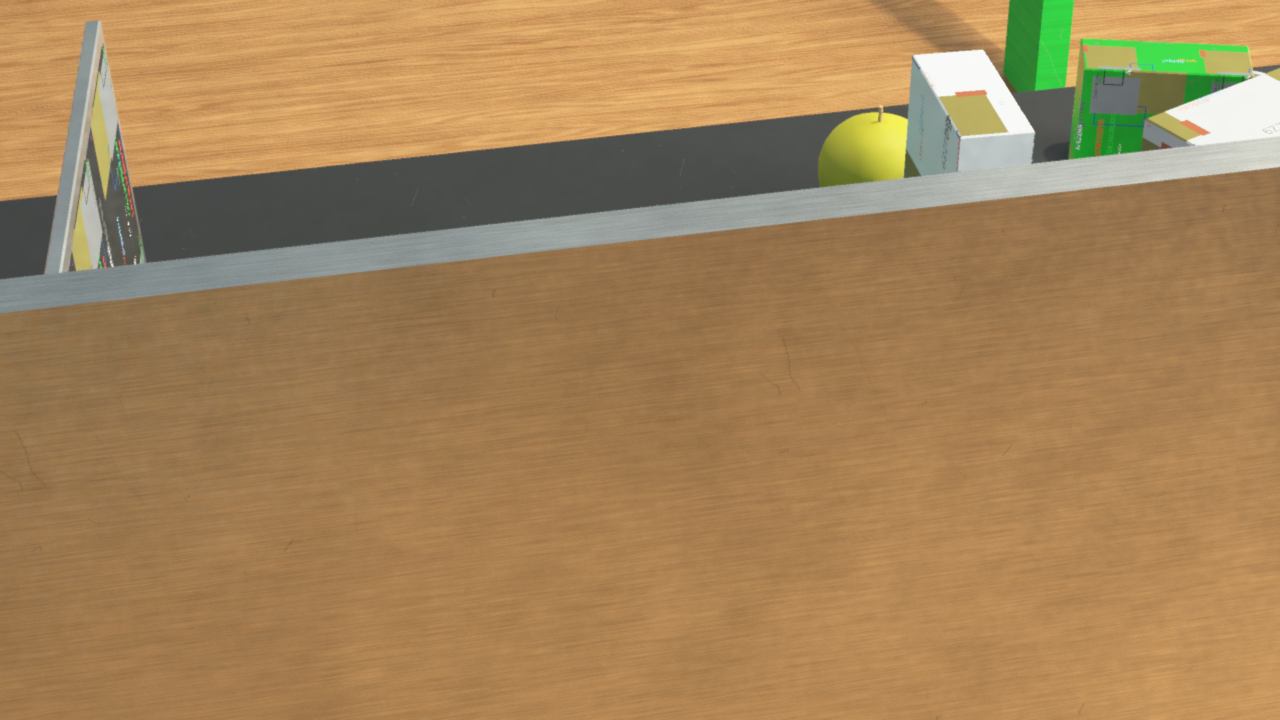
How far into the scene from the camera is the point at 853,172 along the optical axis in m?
1.876

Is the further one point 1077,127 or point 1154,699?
point 1077,127

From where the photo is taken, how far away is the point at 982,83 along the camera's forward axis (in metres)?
1.684

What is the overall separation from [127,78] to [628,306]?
96.82 inches

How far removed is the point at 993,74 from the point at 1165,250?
63.7 centimetres

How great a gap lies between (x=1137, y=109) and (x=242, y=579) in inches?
32.46

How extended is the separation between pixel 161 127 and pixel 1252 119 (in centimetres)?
201.9

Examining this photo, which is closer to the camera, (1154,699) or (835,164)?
(1154,699)

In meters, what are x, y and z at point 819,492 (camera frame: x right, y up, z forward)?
(0.061, -0.045, 1.086)

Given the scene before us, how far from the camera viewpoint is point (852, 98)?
3.395 m

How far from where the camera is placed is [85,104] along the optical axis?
156.6cm

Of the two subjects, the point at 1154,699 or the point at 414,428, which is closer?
the point at 414,428

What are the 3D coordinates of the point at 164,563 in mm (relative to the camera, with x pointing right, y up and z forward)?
(-155, -66, 1034)

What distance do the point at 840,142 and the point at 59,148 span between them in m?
1.566

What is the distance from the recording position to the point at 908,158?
1738 millimetres

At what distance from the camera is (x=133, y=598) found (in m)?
1.039

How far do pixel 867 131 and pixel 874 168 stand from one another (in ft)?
0.082

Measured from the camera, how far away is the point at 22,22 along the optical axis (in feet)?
11.527

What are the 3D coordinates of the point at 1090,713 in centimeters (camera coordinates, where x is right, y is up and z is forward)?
(16.7, -13.1, 117.3)

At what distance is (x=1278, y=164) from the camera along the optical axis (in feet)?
3.483

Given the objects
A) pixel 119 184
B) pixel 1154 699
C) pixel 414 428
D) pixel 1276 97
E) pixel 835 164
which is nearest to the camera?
pixel 414 428

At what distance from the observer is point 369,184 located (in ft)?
6.390

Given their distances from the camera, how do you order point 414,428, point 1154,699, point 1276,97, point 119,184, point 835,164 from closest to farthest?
point 414,428, point 1154,699, point 1276,97, point 119,184, point 835,164
